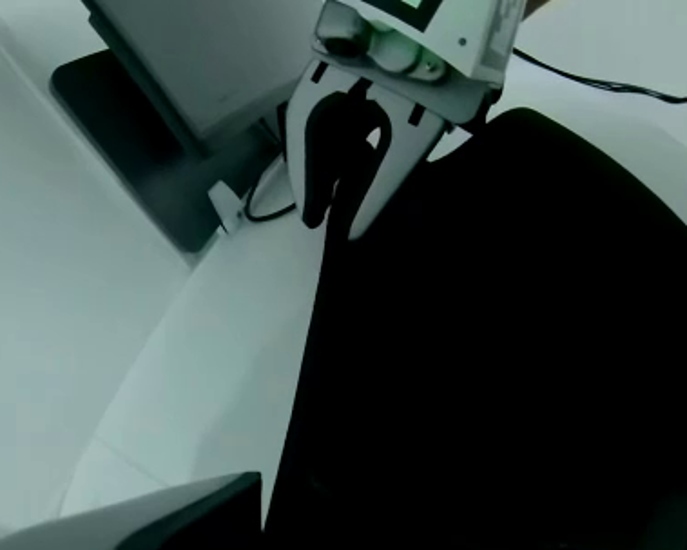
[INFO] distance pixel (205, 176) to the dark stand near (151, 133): 83 millimetres
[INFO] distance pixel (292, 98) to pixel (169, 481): 260 millimetres
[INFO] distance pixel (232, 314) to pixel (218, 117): 166 millimetres
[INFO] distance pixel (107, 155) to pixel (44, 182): 63 millimetres
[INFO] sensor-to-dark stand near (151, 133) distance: 229 millimetres
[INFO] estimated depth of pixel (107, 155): 192 millimetres
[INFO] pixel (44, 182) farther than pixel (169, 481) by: 46 millimetres
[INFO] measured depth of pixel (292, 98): 177 millimetres
